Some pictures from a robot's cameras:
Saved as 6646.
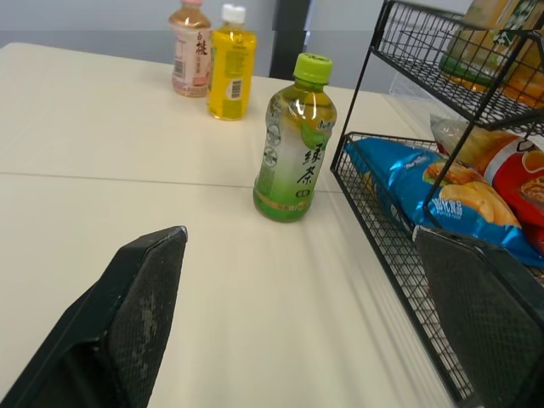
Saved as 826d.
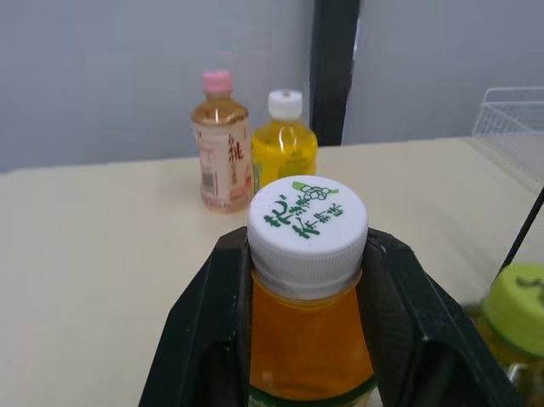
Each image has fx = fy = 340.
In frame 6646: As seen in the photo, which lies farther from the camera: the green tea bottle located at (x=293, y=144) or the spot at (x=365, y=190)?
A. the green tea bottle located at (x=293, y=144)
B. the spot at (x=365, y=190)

B.

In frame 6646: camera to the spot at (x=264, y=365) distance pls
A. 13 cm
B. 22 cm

B.

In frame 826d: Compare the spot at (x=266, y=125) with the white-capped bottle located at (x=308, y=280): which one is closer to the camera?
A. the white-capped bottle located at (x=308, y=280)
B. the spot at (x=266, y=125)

A.

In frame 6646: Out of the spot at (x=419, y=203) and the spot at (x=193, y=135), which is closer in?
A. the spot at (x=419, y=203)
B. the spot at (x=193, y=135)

A.

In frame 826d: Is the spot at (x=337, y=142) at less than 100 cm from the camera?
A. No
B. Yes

B.

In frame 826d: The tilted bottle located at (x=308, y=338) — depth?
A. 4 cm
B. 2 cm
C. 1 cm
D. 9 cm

D.

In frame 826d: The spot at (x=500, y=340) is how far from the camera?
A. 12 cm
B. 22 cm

A.

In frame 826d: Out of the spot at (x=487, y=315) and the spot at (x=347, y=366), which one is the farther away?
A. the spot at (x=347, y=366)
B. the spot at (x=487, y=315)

B.

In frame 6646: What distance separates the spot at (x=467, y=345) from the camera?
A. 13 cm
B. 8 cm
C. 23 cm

B.

